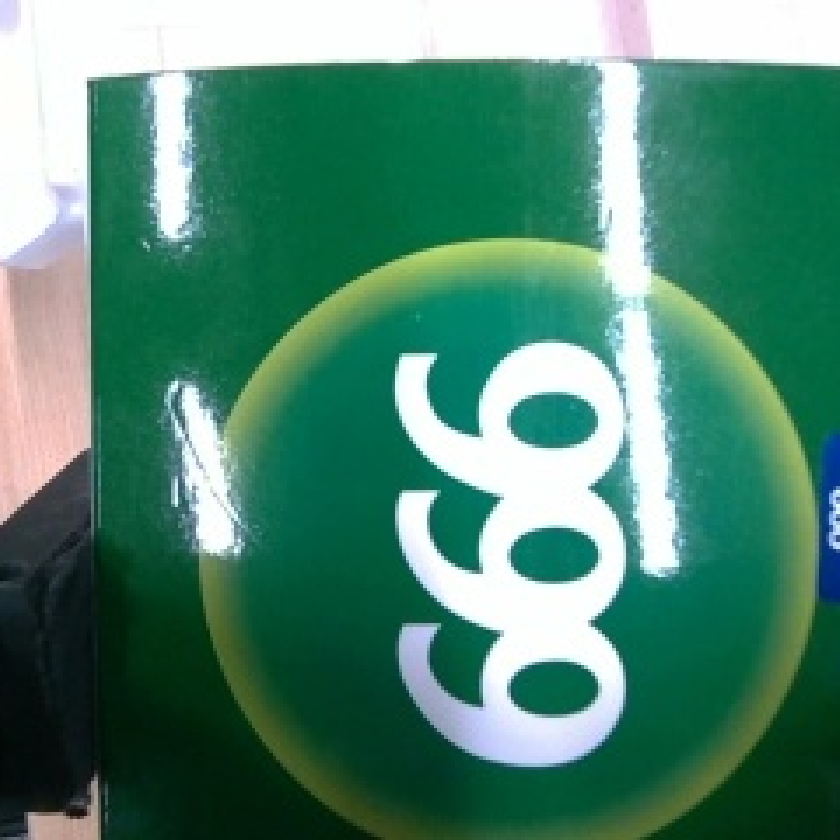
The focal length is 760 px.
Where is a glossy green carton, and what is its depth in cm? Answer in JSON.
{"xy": [505, 292], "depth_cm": 6.7}
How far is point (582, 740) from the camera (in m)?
0.069
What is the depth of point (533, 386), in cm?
6.8
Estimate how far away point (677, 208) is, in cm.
6.7
